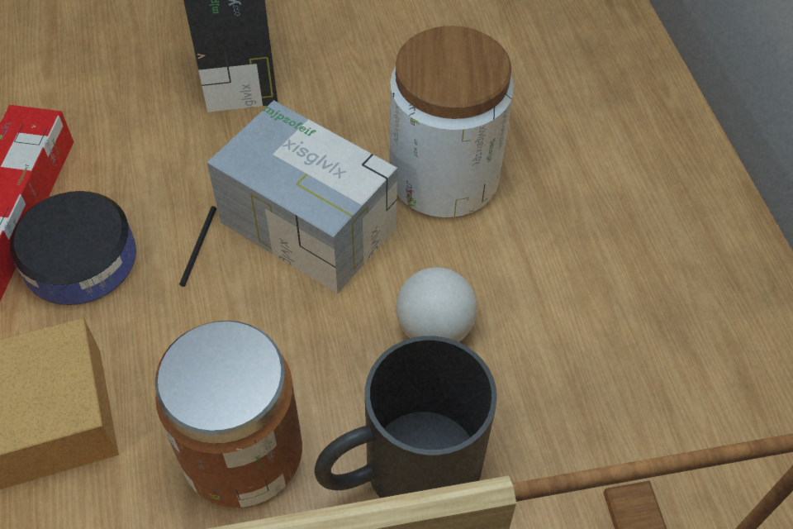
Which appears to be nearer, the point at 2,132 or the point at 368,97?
the point at 2,132

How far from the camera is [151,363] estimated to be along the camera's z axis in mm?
670

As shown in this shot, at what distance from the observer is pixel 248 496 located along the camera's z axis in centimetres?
59.2

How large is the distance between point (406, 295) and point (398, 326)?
47mm

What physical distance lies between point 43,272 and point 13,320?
48 millimetres

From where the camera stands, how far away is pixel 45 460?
60.4 cm

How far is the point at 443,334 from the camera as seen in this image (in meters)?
0.64

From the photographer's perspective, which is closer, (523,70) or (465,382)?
(465,382)

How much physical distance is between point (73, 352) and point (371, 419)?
21.7 centimetres

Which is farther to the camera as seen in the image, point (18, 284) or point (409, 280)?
point (18, 284)

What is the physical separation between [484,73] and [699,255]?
224 mm

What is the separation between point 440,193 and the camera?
71.6 centimetres

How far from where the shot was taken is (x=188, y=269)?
711 mm

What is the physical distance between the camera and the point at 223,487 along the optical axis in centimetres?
57.7

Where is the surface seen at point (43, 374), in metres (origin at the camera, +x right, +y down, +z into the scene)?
(-0.228, 0.071, 0.612)

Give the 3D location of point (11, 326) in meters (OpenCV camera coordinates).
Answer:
(-0.279, 0.045, 0.685)

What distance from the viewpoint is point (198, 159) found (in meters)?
0.78

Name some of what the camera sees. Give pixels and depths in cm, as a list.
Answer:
- ball (436, 304): 63.7 cm
